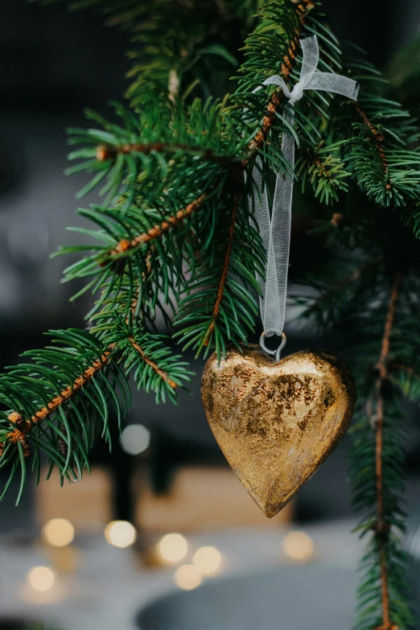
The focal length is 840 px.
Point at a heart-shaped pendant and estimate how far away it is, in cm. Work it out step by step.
Position in the image: (277, 417)
Endpoints: (259, 505), (290, 356)
Span in pixels = sqrt((290 - 259)^2 + (505 - 356)^2) = 152 px
Physical span: about 6.4 cm
Distance from the camera = focal length * physical span / span in pixels = 840 * 6.4 / 152 = 35.4 cm
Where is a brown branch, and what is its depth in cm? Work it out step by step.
Position in the image: (224, 270)
Endpoints: (207, 344), (238, 191)
Span in pixels = sqrt((238 - 207)^2 + (344 - 191)^2) = 156 px
Physical span: about 6.2 cm
Distance from the camera = focal length * physical span / span in pixels = 840 * 6.2 / 156 = 33.4 cm
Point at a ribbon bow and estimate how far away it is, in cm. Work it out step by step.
Position in the image: (284, 190)
Endpoints: (262, 347), (315, 35)
Span in pixels = sqrt((315 - 262)^2 + (347 - 35)^2) = 316 px
Physical span: about 13.1 cm
Distance from the camera = focal length * physical span / span in pixels = 840 * 13.1 / 316 = 34.8 cm
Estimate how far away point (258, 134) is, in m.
0.32
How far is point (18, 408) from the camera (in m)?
0.31
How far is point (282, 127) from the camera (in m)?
0.32
